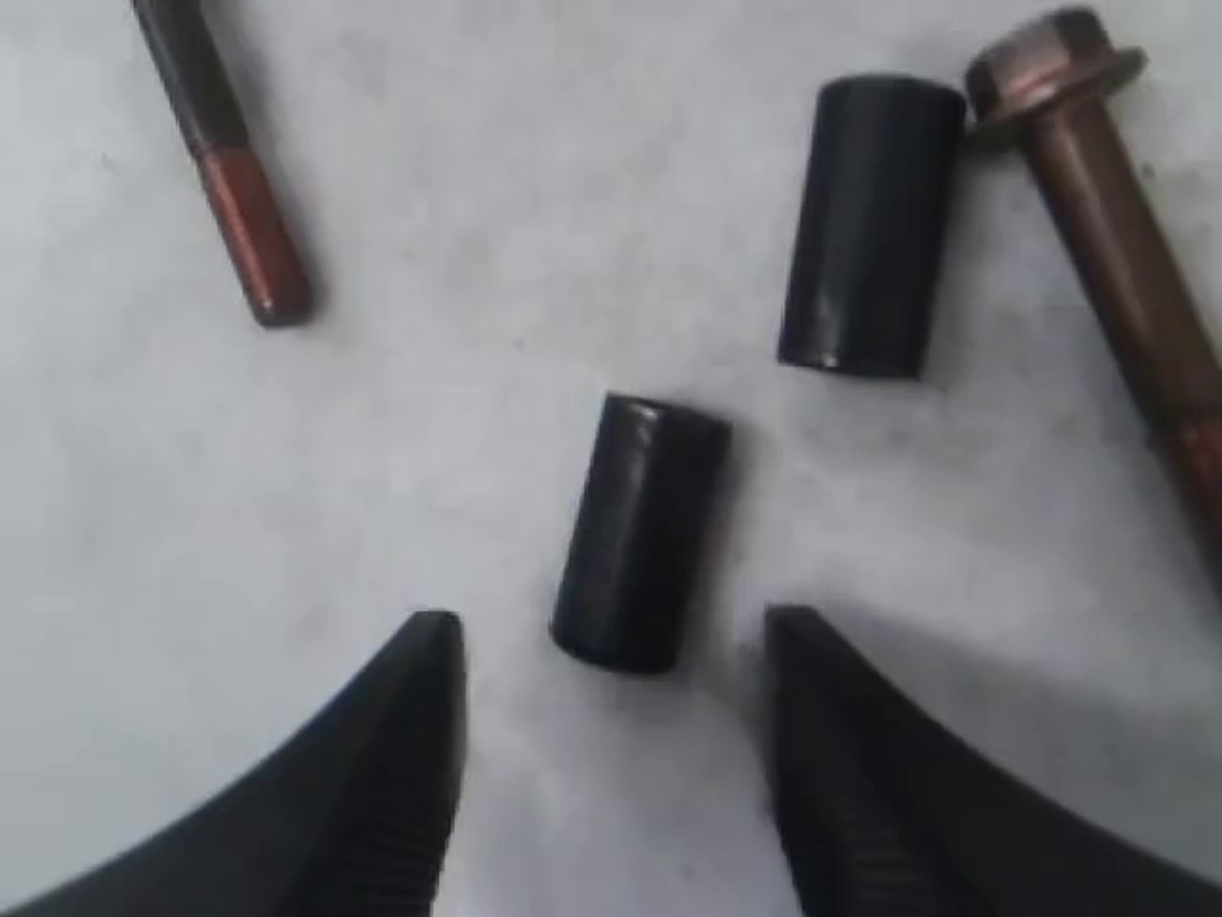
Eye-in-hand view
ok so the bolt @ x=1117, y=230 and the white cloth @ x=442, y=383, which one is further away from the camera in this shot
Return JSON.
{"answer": "white cloth"}
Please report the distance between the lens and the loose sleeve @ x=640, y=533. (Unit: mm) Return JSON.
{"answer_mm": 117}
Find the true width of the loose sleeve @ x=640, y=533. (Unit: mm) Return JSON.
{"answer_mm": 17}
